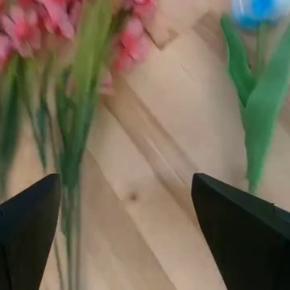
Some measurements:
camera to the pink stems near column 69, row 138 distance pls
In inches, please.
Answer: Around 8.1 inches
left/right distance from the fingertips to the pink stems near column 69, row 138
In inches, please.
Answer: Left 1.6 inches
